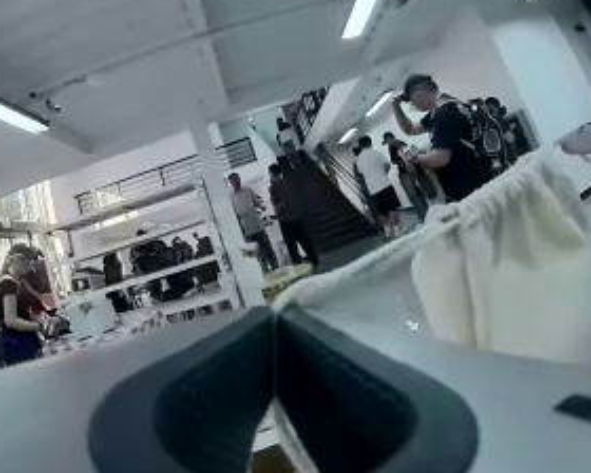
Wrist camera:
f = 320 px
**Question:** Distance of the spot at pixel <549, 11> from the lens? Use meters.
**Answer:** 3.21 m.

**Question:** please estimate depth for the spot at pixel <123, 11>
Use meters.
**Answer:** 1.69 m.

**Question:** If I drew a straight line from the spot at pixel <480, 9> to the spot at pixel <123, 11>, how long would it be? Use meters.
**Answer:** 4.02 m.

**Question:** The spot at pixel <224, 36> and the spot at pixel <480, 9>: how much farther off is the second one? Use meters.
**Answer:** 0.55 m.

**Question:** Which is farther from the spot the photo was taken from, the spot at pixel <288, 24> or the spot at pixel <387, 28>?
**Answer:** The spot at pixel <387, 28>.

**Question:** Give me the depth of the spot at pixel <104, 332>. Use meters.
**Answer:** 2.07 m.

**Question:** Could you work out the distance between the spot at pixel <387, 28> and the spot at pixel <224, 36>? Use meters.
**Answer:** 1.93 m.

